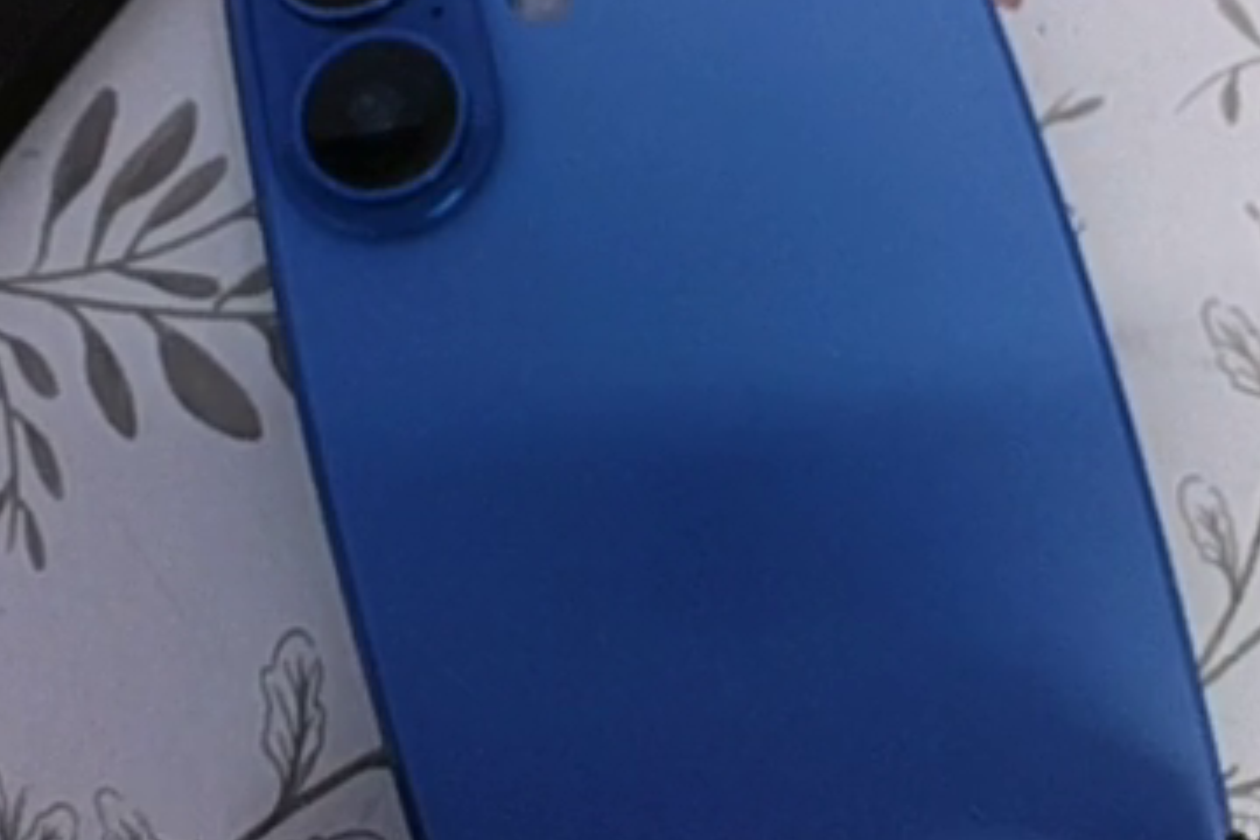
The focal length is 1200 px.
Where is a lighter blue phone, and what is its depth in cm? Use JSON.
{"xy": [747, 544], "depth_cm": 10.0}
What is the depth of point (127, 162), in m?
0.109
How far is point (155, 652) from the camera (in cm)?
10.2
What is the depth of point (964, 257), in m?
0.105
